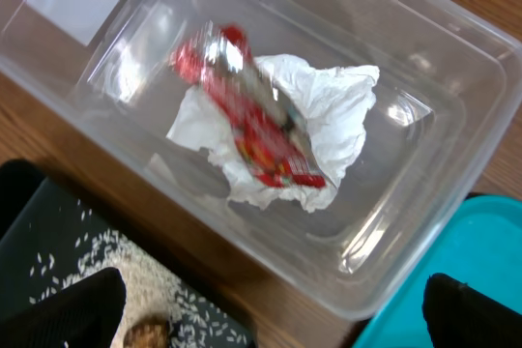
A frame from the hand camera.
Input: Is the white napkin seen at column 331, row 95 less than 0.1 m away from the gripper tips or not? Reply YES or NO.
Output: NO
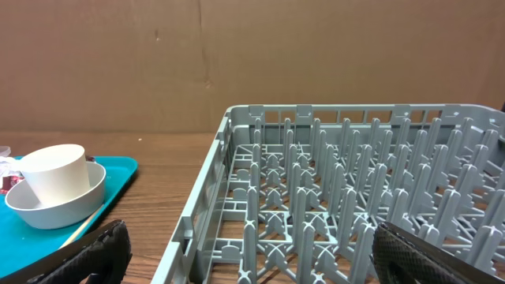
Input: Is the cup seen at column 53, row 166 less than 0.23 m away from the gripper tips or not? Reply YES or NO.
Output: NO
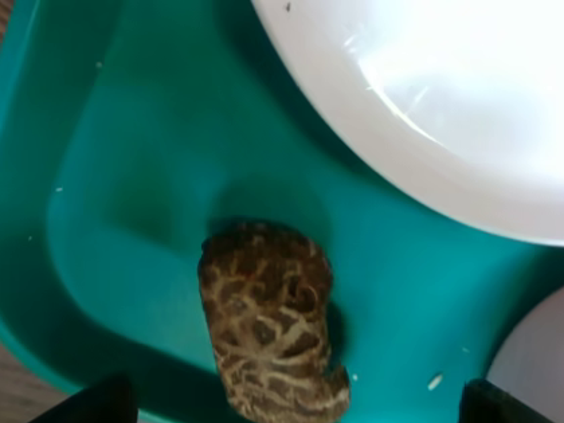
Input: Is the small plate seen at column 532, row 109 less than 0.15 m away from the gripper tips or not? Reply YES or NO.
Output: YES
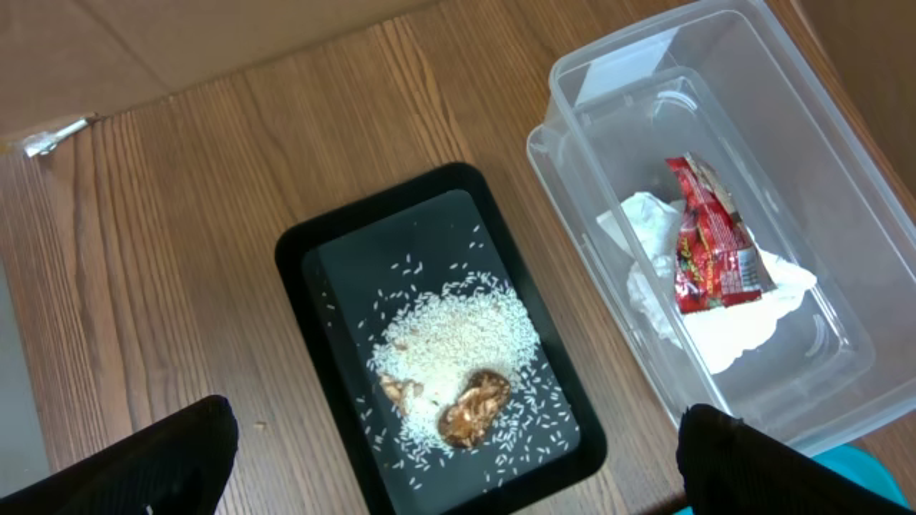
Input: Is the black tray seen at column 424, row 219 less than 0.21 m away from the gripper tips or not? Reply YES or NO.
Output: NO
